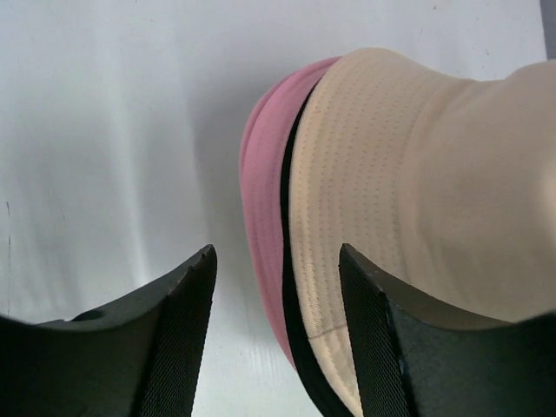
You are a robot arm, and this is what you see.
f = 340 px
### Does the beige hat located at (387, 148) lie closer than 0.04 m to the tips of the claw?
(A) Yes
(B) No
(B)

